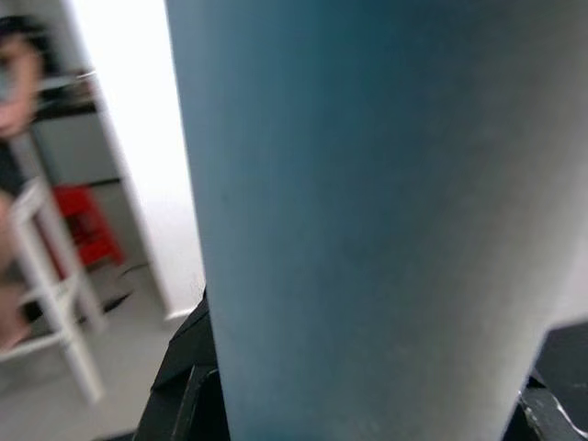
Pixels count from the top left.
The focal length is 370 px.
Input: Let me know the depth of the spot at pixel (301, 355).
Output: Approximately 5.9 centimeters.
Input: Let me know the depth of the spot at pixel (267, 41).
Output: Approximately 4.5 centimeters.
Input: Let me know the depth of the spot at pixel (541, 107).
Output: Approximately 4.6 centimeters.
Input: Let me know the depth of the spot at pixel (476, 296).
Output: Approximately 5.2 centimeters.
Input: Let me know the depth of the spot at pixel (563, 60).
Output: Approximately 4.5 centimeters.
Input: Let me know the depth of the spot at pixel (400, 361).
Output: Approximately 5.7 centimeters.
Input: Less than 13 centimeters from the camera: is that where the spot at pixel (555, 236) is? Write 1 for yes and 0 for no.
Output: 1
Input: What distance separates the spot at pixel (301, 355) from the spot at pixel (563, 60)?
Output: Approximately 5.3 centimeters.
